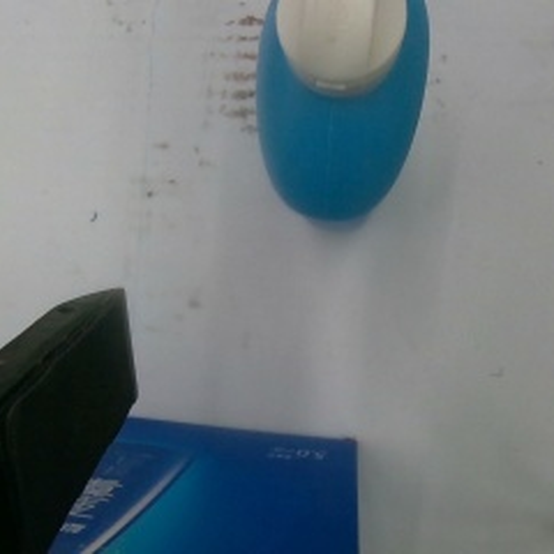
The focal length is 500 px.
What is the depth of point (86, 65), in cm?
32.1
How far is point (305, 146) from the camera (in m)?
0.148
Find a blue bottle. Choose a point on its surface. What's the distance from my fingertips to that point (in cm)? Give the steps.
Where the fingertips would meet: at (345, 310), depth ≈ 11.4 cm
Blue bottle: at (345, 47), depth ≈ 12.3 cm
Forward = object depth − fingertip depth = 12.3 − 11.4 = 0.9 cm
Right of the fingertips ≈ 0.1 cm
Down from the fingertips ≈ -6.4 cm
Total distance = √(forward² + right² + down²) = √(0.9² + 0.1² + (-6.4)²) = 6.5 cm
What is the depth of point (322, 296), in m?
0.319
